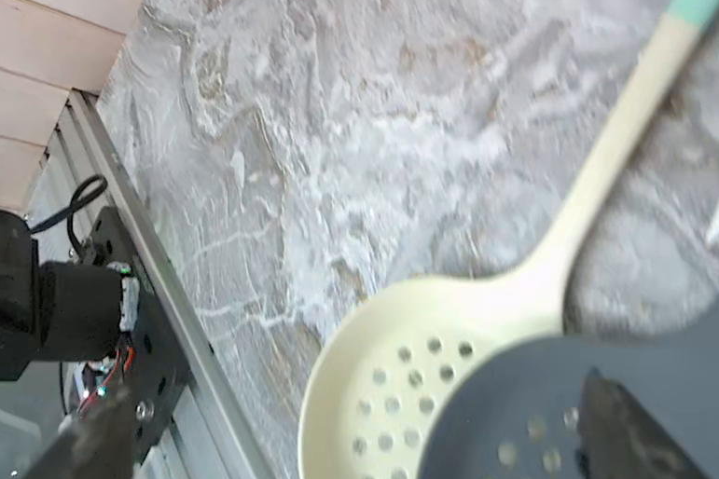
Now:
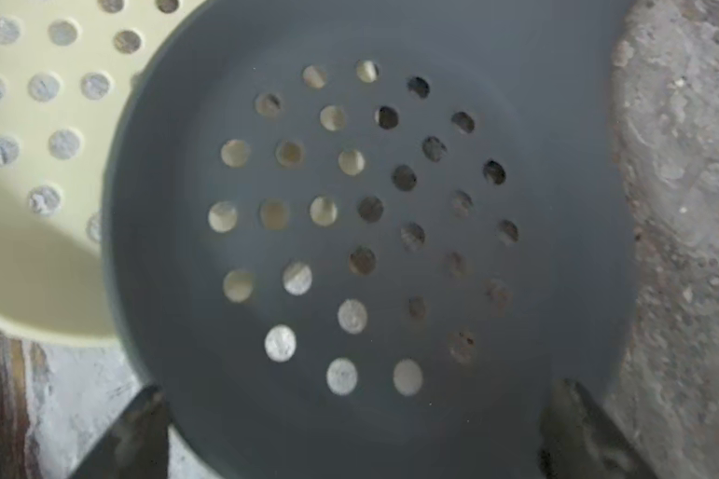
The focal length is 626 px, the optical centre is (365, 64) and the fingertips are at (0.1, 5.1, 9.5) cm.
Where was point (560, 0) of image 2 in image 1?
[700, 351]
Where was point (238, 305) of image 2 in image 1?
out of view
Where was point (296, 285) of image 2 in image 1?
out of view
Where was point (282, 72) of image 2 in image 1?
[512, 427]
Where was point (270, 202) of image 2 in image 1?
out of view
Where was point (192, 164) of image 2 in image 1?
out of view
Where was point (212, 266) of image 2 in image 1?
out of view
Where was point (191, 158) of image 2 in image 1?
out of view
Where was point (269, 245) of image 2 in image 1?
out of view
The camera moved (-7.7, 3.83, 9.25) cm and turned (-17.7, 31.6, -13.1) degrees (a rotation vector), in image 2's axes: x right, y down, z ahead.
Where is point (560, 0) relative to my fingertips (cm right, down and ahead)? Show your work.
Match in image 1: (700, 351)
Lens distortion: small
Corrected for the turn = (700, 351) rotated by (17.7, -31.6, 13.1) degrees = (277, 141)
Parallax in x = 277 - 560 = -283 px
Pixels from centre = 277 - 365 = -88 px
Depth = (focal length * move right - pixels from centre * move ahead) / parallax = (626 * (-7.7) - (-88) * 9.25) / (-283) = (-4820.2 - (-814)) / (-283) = -4006.2 / (-283) = 14.2 cm
Right of the camera = (x - centre x) * depth / focal length = (560 - 365) * 14.2 / 626 = 4.4 cm
Down from the camera = (y - centre y) * depth / focal length = (0 - 64) * 14.2 / 626 = -1.5 cm
From the fingertips = (right, down, depth) - fingertips = (4.4, -1.5, 14.2) - (0.1, 5.1, 9.5) = (4.3, -6.6, 4.7) cm
Between the fingers? no
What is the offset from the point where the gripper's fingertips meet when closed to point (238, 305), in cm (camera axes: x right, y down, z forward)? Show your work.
Match in image 1: out of view, so can't triangulate
Depth by eye ~ 11.3 cm
Right of the camera ~ -2.3 cm
Down from the camera ~ 4.1 cm
From the fingertips = (right, down, depth) - fingertips = (-2.3, 4.1, 11.3) - (0.1, 5.1, 9.5) = (-2.4, -1.0, 1.8) cm
Between the fingers? no
